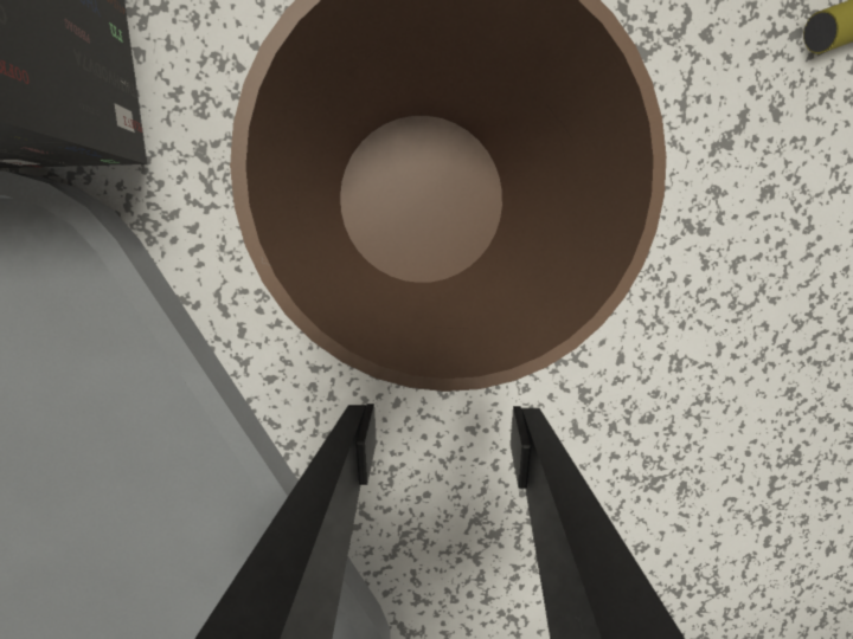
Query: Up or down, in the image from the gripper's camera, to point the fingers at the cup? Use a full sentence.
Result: To point right at the cup, the image-frame shift for the gripper is up.
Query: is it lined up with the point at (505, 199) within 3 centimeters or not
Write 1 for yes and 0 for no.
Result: 0
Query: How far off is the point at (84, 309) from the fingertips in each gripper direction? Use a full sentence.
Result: The arm brings its fingertips to the point at (84, 309) by translating the gripper 12.5 centimeters left, 1.4 centimeters up and 4.4 centimeters forward.
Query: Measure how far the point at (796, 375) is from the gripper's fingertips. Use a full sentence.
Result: The distance from the fingertips to the point at (796, 375) is 17.2 centimeters.
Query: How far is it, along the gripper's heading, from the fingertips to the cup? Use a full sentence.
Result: The forward offset of the cup from the gripper's fingertips along the gripper's pointing direction is 7.1 centimeters.
